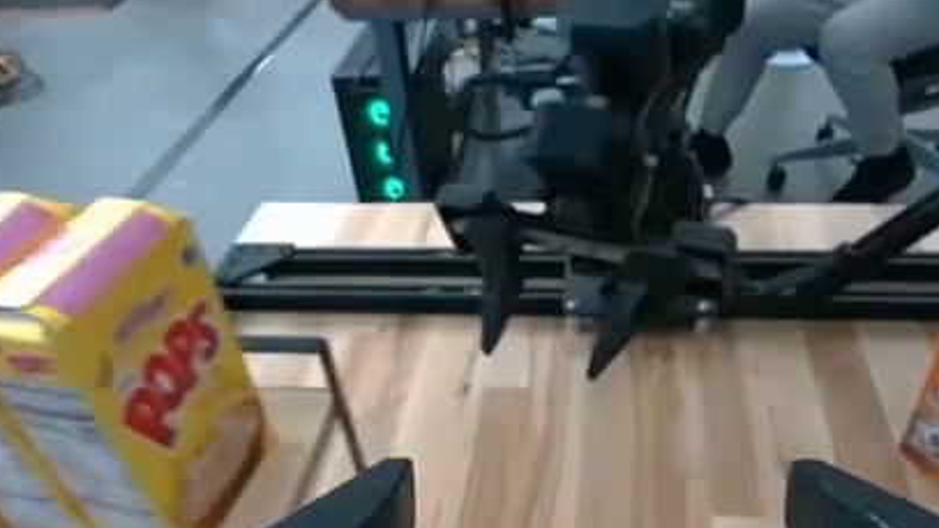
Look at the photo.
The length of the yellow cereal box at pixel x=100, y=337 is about 0.124m.
